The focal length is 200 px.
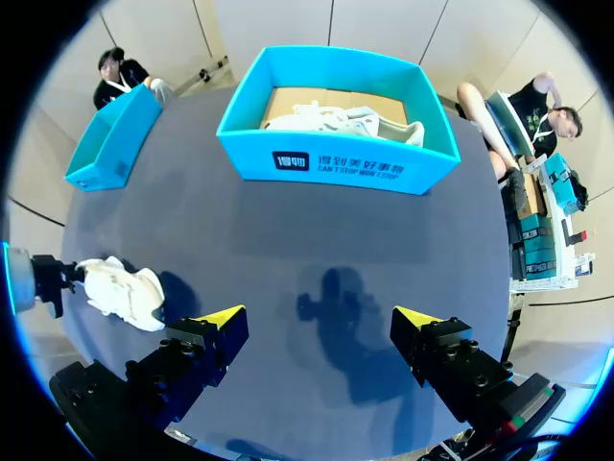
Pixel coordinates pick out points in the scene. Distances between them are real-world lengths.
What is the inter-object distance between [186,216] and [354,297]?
364 millimetres

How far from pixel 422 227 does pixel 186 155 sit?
55.5cm

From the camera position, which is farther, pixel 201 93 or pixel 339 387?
pixel 201 93

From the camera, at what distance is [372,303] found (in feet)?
1.088

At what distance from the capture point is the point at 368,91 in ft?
1.396

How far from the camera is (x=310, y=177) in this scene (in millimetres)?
352

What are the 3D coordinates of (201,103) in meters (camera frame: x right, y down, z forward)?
(-0.348, -0.391, 0.423)

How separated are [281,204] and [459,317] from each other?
0.433 m

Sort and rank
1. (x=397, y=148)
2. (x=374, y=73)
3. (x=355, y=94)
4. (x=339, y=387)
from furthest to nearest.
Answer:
(x=355, y=94), (x=374, y=73), (x=339, y=387), (x=397, y=148)

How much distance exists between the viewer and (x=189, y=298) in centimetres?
31.5

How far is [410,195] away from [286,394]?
1.503 ft

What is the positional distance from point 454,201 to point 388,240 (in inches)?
8.03

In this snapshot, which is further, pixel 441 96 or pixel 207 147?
pixel 441 96

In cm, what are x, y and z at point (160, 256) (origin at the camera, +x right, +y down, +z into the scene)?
(-33.6, 4.4, 32.7)

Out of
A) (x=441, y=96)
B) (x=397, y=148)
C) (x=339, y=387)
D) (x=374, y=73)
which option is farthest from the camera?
(x=441, y=96)

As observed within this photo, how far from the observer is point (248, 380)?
288 mm

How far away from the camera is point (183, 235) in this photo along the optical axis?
0.340m

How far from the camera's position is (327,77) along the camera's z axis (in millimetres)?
392

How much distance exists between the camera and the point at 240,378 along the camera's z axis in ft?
0.942

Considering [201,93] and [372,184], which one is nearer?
[372,184]

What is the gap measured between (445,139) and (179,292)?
1.867ft

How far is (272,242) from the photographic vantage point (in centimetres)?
34.7

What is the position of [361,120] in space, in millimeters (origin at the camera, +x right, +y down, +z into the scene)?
(66, -186, 283)
